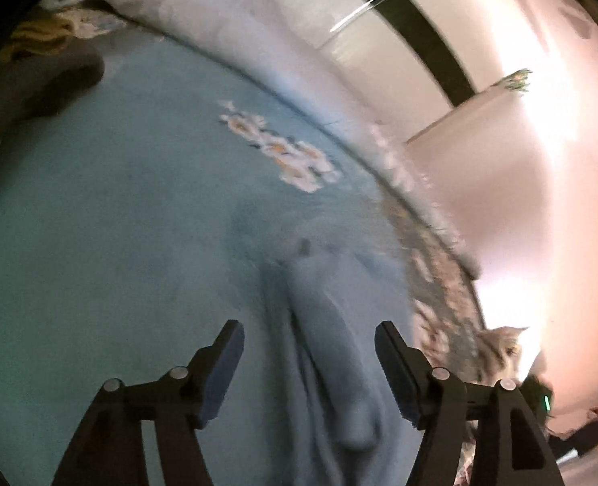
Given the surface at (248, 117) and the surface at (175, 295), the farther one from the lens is the surface at (248, 117).
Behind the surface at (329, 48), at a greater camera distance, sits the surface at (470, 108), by 126.8 centimetres.
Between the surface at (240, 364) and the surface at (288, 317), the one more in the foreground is the surface at (240, 364).
